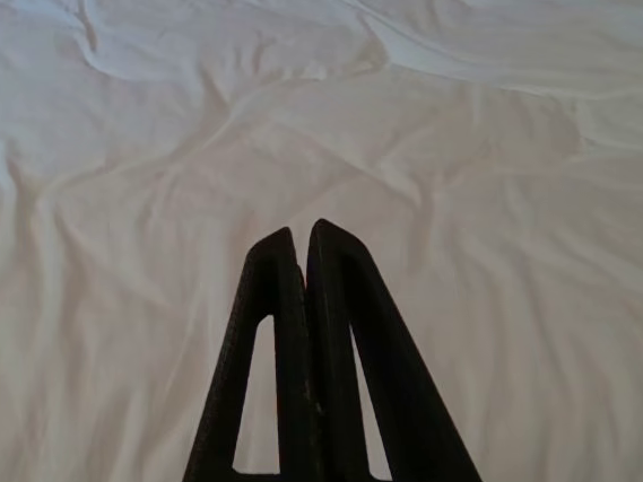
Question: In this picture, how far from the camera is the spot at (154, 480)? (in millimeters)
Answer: The camera is 387 mm from the spot at (154, 480).

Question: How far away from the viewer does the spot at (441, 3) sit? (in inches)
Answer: It's 33.4 in away.

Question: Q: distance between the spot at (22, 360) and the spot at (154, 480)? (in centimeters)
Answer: Looks like 11.4 cm.

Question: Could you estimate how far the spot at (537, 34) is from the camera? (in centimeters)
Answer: I'd estimate 79.2 cm.

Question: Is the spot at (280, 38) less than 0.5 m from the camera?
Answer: No

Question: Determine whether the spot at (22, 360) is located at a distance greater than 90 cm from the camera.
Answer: No

